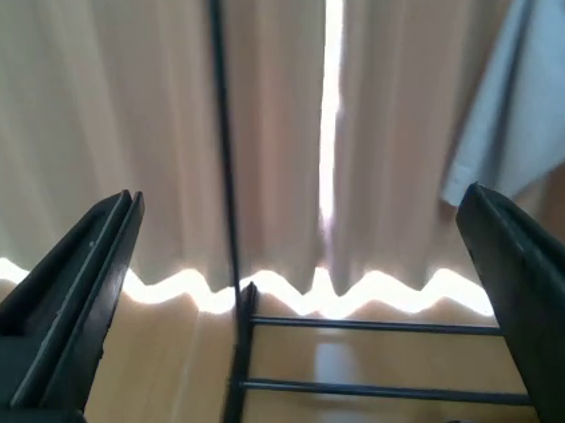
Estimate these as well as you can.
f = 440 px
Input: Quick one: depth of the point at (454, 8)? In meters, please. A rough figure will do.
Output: The range from the camera to the point at (454, 8) is 0.71 meters.
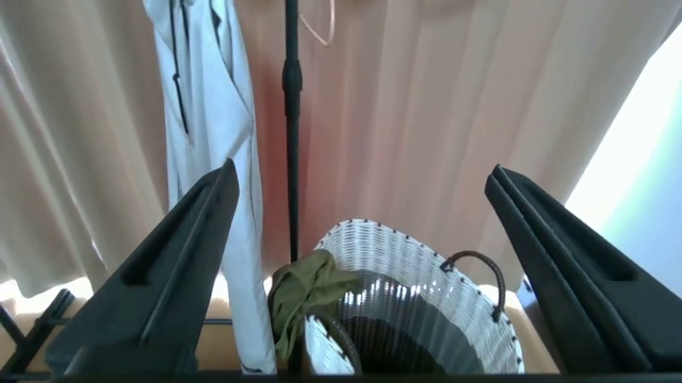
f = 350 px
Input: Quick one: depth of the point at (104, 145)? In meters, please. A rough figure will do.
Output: The range from the camera to the point at (104, 145) is 0.79 meters.
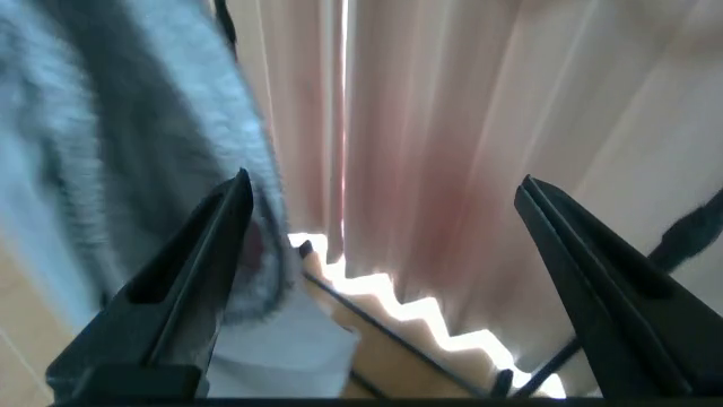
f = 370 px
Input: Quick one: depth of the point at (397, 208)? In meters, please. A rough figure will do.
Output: The range from the camera to the point at (397, 208) is 0.94 meters.
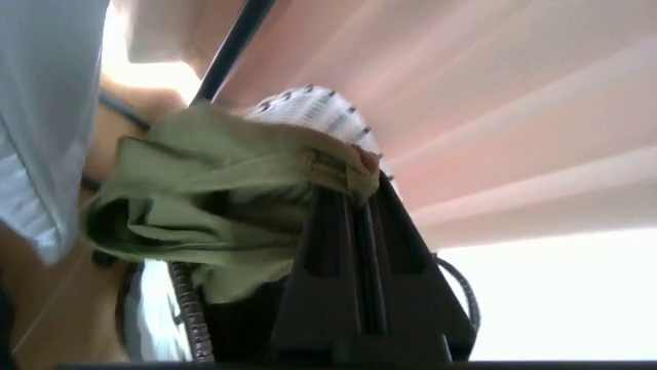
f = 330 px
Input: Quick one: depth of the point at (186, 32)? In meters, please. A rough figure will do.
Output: The range from the camera to the point at (186, 32) is 0.74 meters.
